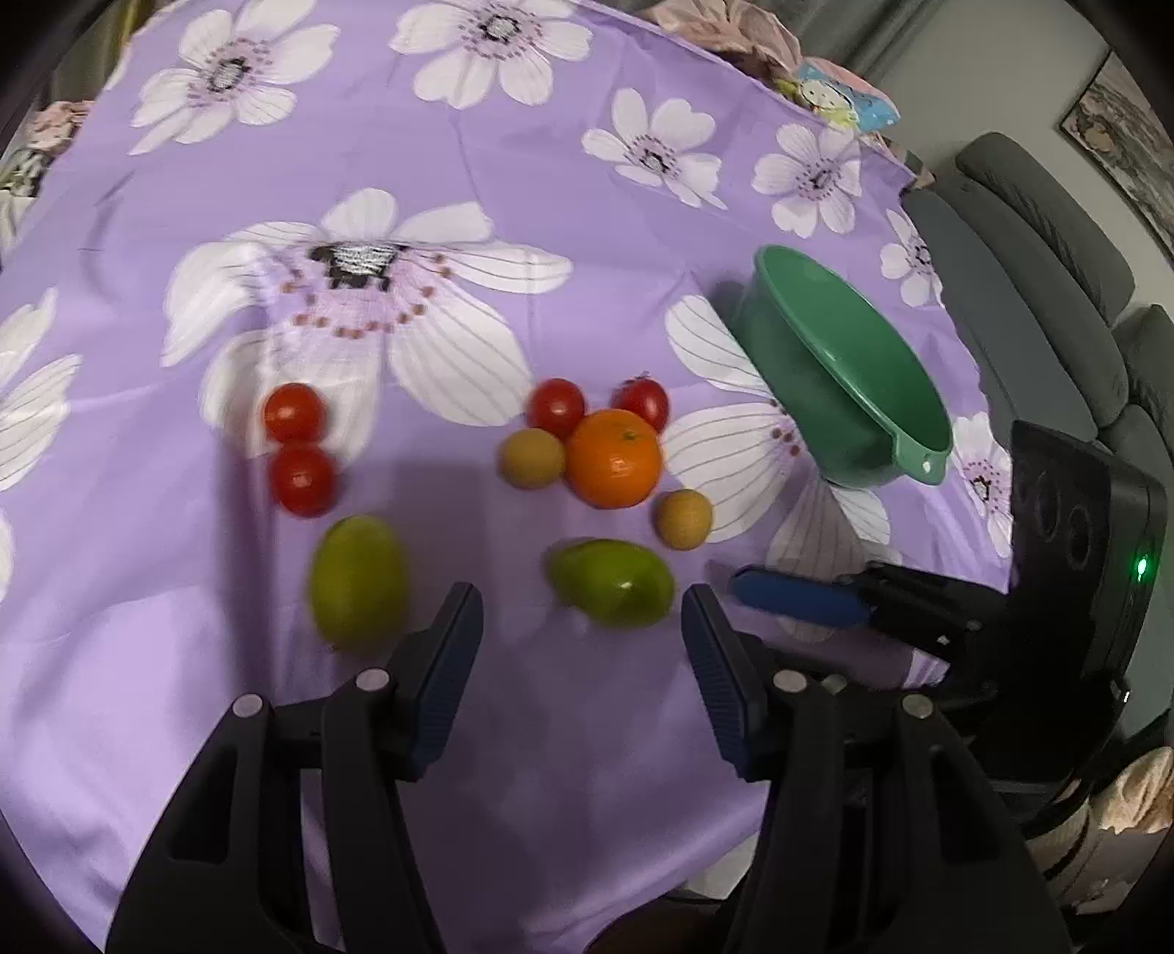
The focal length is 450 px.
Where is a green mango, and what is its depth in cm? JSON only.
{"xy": [617, 581], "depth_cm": 15.2}
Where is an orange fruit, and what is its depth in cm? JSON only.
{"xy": [613, 448], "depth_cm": 17.8}
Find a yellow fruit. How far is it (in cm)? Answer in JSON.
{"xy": [532, 459], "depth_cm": 17.8}
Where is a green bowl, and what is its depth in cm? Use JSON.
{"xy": [870, 415], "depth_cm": 20.9}
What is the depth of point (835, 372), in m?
0.209
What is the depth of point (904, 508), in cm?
31.5
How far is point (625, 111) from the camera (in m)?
0.460
